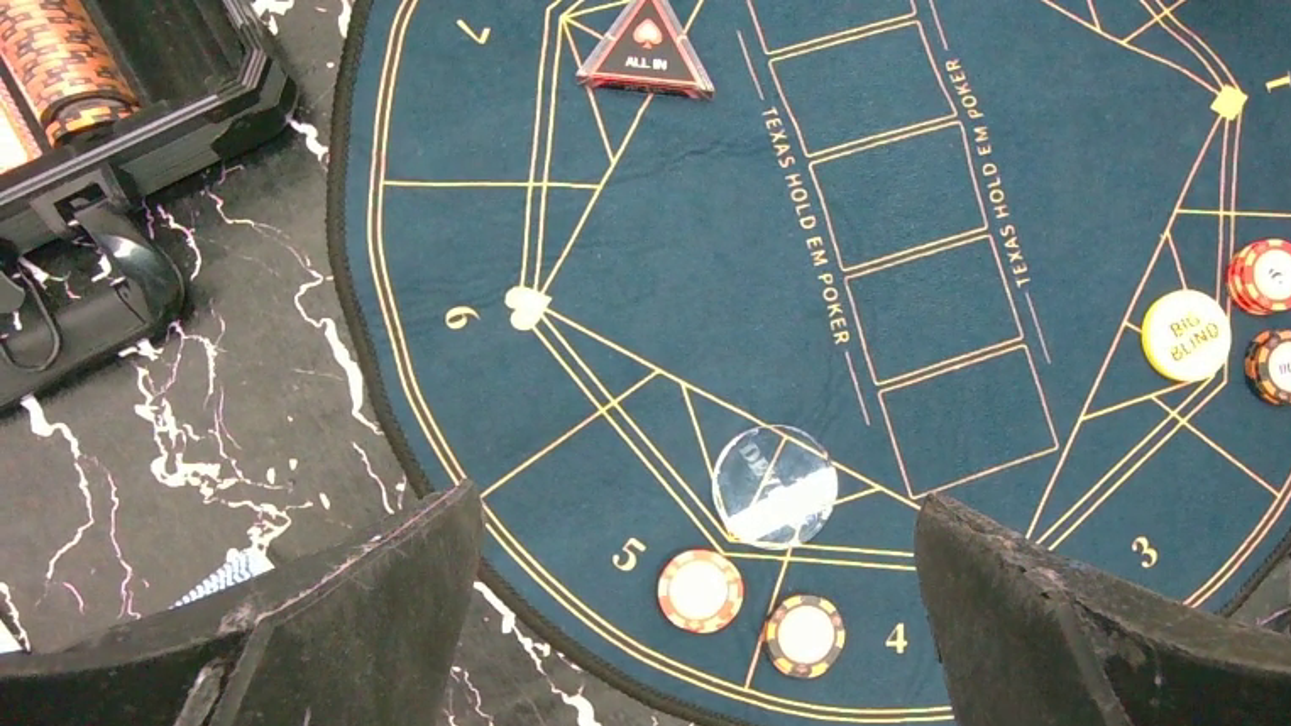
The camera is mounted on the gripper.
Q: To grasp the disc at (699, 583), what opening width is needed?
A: 0.043 metres.
